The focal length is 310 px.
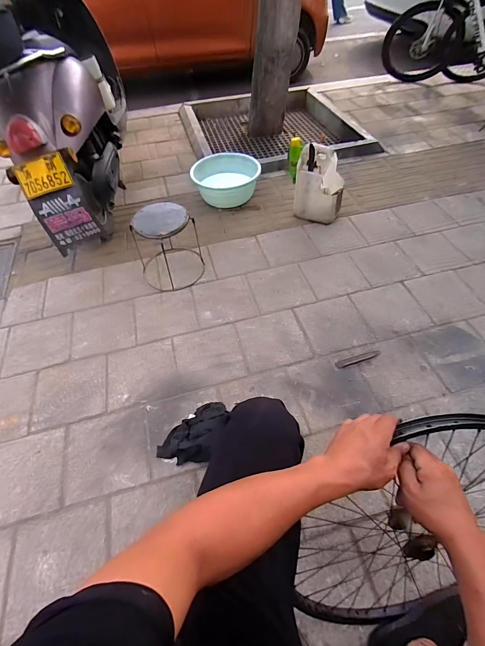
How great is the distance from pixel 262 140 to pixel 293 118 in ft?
1.52

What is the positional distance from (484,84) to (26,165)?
266.4cm

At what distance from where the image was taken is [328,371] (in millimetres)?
1096

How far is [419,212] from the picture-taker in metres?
1.55

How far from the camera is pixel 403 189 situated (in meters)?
1.72

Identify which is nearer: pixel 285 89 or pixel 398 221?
pixel 398 221

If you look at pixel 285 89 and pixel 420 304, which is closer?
pixel 420 304

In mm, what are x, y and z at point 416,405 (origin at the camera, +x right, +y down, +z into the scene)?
(565, 270, 1013)

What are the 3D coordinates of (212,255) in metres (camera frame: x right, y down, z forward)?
(-0.141, -0.321, 1.479)

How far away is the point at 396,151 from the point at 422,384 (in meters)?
1.53

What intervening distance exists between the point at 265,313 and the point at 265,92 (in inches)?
62.70

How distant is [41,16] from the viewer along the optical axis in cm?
152.1

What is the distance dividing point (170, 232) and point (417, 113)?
2.05m

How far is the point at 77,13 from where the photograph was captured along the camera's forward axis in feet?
5.09

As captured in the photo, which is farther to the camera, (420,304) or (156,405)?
(420,304)

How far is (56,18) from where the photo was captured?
154.3 centimetres

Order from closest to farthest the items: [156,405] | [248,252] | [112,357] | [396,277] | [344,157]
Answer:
[156,405] < [112,357] < [396,277] < [248,252] < [344,157]

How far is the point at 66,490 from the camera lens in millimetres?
905

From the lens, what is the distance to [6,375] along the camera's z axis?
1138 mm

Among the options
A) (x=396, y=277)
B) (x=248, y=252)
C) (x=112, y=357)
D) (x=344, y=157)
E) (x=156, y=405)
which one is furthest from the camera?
(x=344, y=157)

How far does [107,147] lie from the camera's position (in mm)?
1498

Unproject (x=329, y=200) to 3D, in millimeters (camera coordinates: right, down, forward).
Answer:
(402, -570, 1441)

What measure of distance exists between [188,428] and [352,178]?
5.371 feet
